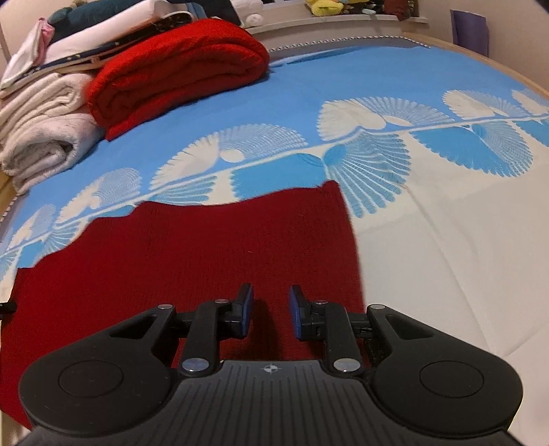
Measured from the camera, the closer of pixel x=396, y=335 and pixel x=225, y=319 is pixel x=396, y=335.
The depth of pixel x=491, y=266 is 18.3cm.
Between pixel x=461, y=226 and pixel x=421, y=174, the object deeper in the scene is pixel x=421, y=174.
